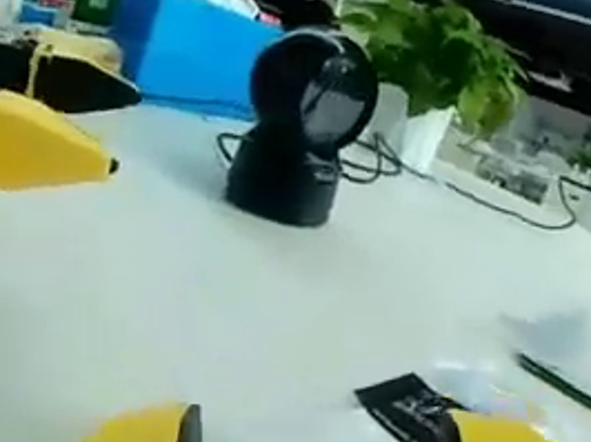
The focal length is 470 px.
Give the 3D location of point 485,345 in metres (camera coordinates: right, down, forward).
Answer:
(0.105, 0.071, 0.243)

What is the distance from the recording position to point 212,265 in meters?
0.243

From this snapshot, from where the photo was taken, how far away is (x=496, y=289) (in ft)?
1.106

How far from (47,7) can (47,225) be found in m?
0.727

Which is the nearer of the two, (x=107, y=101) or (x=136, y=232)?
(x=107, y=101)

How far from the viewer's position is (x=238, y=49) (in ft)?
2.032

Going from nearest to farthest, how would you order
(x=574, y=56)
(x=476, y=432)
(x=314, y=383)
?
1. (x=476, y=432)
2. (x=314, y=383)
3. (x=574, y=56)

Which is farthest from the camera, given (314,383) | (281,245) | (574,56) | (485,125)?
(574,56)

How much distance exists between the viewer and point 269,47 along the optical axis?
1.041 feet

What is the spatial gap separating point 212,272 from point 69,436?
0.129 meters

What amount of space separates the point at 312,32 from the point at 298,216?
0.426 ft

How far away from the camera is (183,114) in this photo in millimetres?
593

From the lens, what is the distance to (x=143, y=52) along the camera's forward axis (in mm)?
541

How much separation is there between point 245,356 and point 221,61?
0.514 m

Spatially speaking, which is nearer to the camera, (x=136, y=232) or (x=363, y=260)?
(x=136, y=232)

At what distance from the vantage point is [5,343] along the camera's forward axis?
13.8 cm

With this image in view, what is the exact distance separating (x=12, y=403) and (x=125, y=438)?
5.9 centimetres

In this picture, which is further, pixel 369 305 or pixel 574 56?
pixel 574 56

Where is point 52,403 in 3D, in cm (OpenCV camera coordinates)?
(-7.6, 5.7, 12.4)

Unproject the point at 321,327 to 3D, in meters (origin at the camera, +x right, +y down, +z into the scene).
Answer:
(0.012, 0.050, 0.218)

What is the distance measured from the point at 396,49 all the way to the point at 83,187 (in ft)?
1.905

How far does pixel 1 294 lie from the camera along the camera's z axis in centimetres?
16.1

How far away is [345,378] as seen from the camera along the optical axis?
18.5 centimetres
